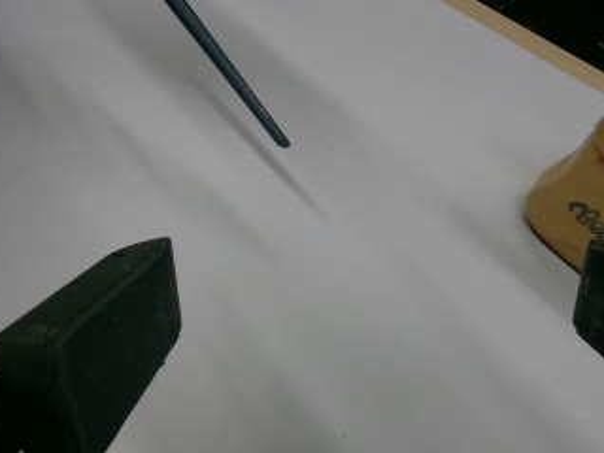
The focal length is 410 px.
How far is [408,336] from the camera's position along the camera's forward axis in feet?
0.580

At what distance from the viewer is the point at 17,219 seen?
19.8cm

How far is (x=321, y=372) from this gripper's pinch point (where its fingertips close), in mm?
75

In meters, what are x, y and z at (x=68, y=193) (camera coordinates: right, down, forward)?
(-0.112, -0.016, 0.209)

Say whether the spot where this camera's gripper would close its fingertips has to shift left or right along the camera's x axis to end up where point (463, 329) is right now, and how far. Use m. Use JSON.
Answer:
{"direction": "right", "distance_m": 0.054}

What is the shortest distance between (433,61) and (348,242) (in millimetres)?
212

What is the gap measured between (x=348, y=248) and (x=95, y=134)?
0.153 metres

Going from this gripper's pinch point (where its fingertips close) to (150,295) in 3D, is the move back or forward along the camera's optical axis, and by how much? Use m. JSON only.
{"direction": "back", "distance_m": 0.033}

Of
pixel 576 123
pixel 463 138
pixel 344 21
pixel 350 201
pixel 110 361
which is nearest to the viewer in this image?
pixel 110 361

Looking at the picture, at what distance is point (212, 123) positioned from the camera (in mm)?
253

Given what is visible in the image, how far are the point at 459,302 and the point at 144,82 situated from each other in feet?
0.763

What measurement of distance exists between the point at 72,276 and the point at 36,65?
166 millimetres

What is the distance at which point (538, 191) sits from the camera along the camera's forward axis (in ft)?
0.694

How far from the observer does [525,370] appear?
0.560 feet

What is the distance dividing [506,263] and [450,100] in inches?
5.79

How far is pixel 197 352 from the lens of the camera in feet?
0.543

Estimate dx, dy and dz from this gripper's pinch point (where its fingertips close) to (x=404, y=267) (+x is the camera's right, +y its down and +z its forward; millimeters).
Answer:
(32, 14, 89)

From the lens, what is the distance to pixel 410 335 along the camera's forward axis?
0.581 ft

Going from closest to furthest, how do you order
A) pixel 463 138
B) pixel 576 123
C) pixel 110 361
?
pixel 110 361 → pixel 463 138 → pixel 576 123

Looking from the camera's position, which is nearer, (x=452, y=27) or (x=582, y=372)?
(x=582, y=372)

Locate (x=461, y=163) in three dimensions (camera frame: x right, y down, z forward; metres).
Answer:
(0.102, -0.041, 0.254)

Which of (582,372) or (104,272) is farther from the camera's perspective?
(582,372)

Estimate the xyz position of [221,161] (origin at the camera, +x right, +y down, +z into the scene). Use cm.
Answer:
(-4.4, -3.6, 23.4)

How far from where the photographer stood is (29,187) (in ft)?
0.687

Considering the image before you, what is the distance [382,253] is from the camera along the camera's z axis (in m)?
0.204

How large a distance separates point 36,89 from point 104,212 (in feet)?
0.360

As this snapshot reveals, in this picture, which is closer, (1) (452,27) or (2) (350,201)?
(2) (350,201)
